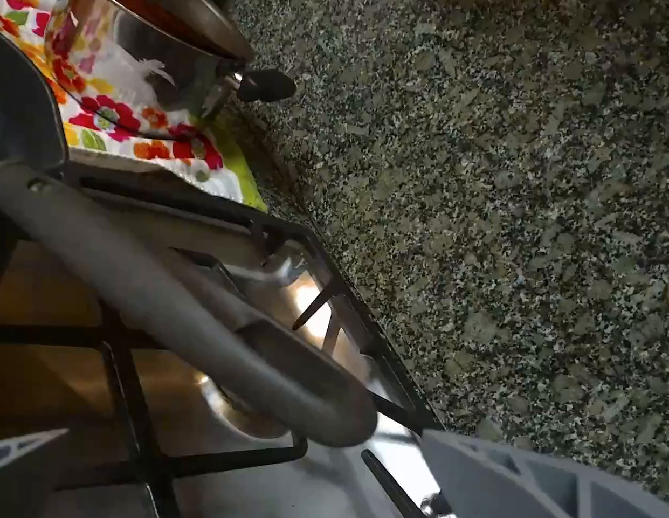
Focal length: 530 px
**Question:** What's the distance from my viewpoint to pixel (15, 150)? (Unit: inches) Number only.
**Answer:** 7.9

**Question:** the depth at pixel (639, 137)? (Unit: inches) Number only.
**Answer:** 15.2

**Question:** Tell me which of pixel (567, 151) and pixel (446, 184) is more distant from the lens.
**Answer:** pixel (446, 184)

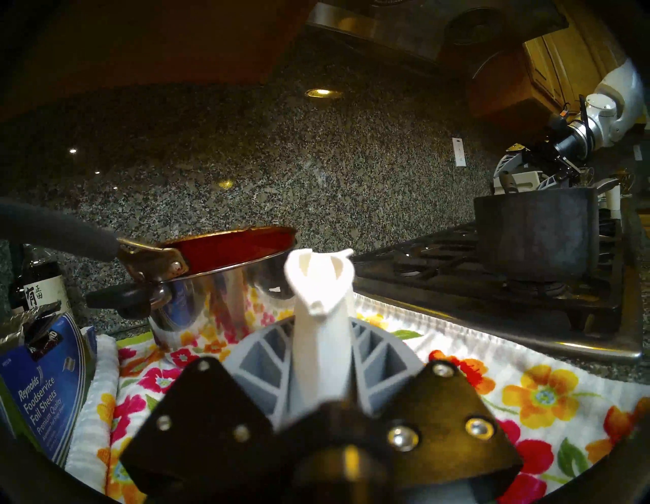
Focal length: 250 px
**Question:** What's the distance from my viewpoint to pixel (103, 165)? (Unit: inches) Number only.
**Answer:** 14.7

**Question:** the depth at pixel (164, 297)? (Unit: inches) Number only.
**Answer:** 8.3

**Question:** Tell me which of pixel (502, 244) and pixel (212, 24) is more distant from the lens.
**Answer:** pixel (212, 24)

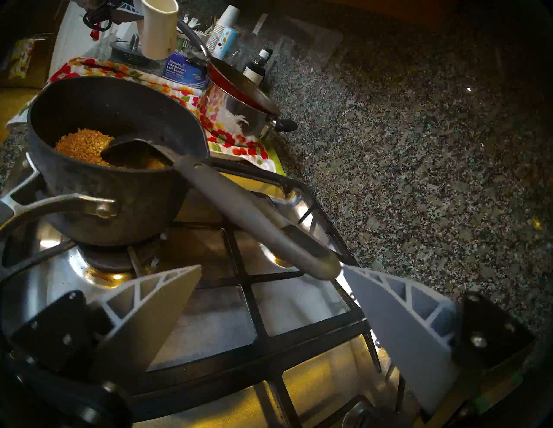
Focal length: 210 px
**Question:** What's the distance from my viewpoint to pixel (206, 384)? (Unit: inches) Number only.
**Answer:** 5.6

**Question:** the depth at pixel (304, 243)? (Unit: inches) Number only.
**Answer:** 3.9

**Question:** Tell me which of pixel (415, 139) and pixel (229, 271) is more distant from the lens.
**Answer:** pixel (415, 139)

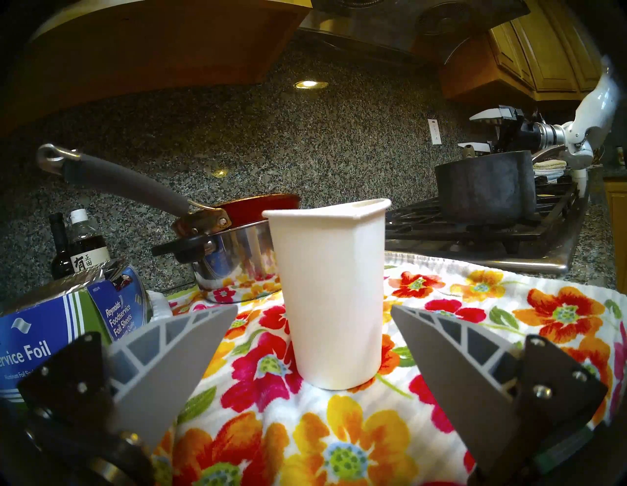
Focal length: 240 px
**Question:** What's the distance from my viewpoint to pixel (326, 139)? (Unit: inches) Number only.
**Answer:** 27.6

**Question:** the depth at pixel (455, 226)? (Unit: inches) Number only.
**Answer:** 15.2

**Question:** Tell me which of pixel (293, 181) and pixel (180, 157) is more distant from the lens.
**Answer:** pixel (293, 181)

